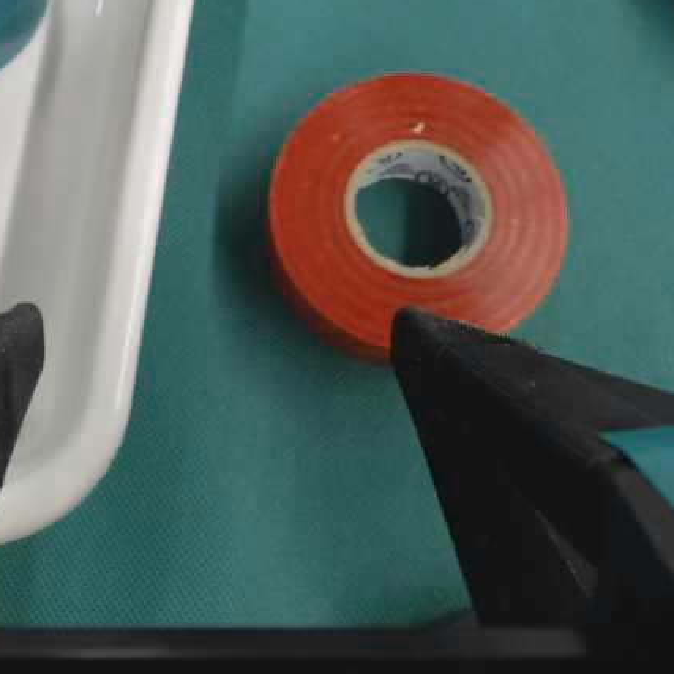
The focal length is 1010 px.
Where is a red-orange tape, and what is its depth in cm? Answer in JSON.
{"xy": [422, 128], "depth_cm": 25.4}
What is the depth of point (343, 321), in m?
0.24
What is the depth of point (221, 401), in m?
0.25
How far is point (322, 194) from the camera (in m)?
0.25
